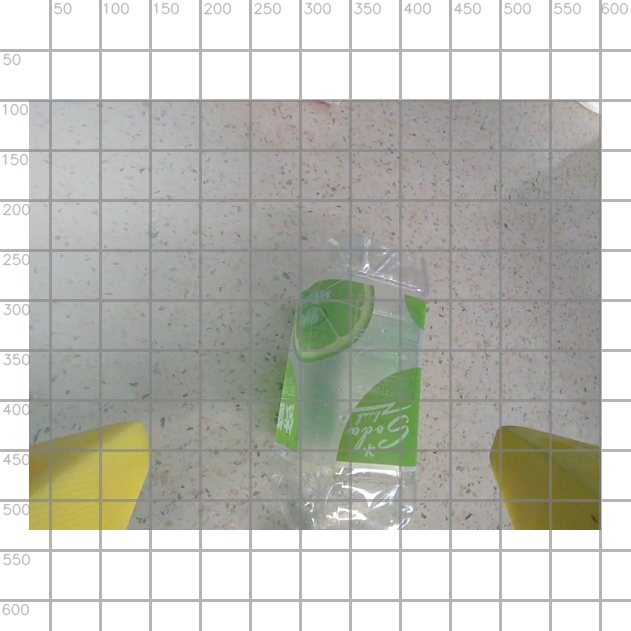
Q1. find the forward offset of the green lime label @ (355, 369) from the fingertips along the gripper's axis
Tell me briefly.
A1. 4.6 centimetres forward.

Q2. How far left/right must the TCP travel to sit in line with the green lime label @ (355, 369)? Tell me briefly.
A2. Around 1.4 centimetres to the right.

